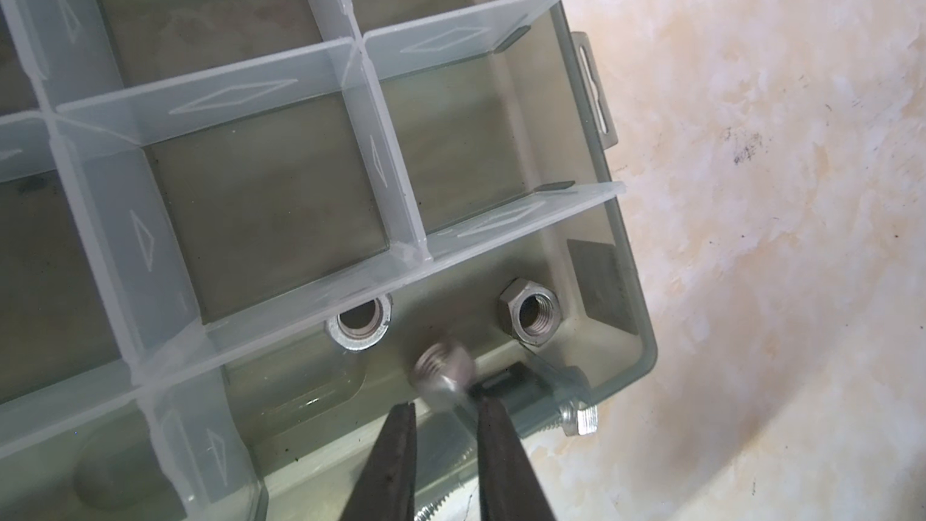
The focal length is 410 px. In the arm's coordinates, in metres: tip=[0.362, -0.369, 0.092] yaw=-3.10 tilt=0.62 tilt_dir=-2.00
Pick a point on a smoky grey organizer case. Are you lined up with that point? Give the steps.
Smoky grey organizer case: at (620, 258)
Spot straight below the gripper: (384, 350)
Error right in the picture: about 0.080 m
Error up in the picture: about 0.035 m
Picture right, in the arm's axes = (cos(yaw), sin(yaw)) = (cos(-3.10), sin(-3.10)) = (-0.999, -0.042)
Picture up, in the arm's axes = (-sin(yaw), cos(yaw)) = (0.042, -0.999)
Move = error right * picture right + error up * picture up = 0.080 * (-0.999, -0.042) + 0.035 * (0.042, -0.999) = (-0.078, -0.038) m
Target = tip + move = (0.362, -0.369) + (-0.078, -0.038) = (0.284, -0.407) m
Length of the move = sqrt((-0.078)^2 + (-0.038)^2) = 0.087 m
Lined up (within 0.02 m)? 0.087 >= 0.02, so no
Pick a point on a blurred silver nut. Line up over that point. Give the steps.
Blurred silver nut: at (443, 367)
Spot straight below the gripper: (384, 350)
Error right in the picture: about 0.023 m
Error up in the picture: about -0.007 m
Picture right, in the arm's axes = (cos(yaw), sin(yaw)) = (cos(-3.10), sin(-3.10)) = (-0.999, -0.042)
Picture up, in the arm's axes = (-sin(yaw), cos(yaw)) = (0.042, -0.999)
Move = error right * picture right + error up * picture up = 0.023 * (-0.999, -0.042) + (-0.007) * (0.042, -0.999) = (-0.023, 0.006) m
Target = tip + move = (0.362, -0.369) + (-0.023, 0.006) = (0.339, -0.363) m
Length of the move = sqrt((-0.023)^2 + 0.006^2) = 0.024 m
Already lined up (within 0.02 m)? 0.024 >= 0.02, so no
